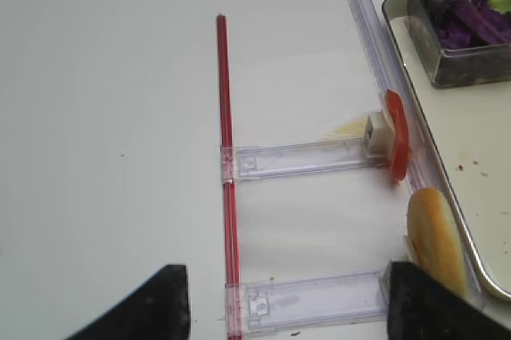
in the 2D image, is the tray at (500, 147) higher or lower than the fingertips higher
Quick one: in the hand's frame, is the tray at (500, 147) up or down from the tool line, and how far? 39 millimetres down
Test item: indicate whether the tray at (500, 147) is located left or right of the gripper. right
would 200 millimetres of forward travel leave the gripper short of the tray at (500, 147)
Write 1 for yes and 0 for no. 1
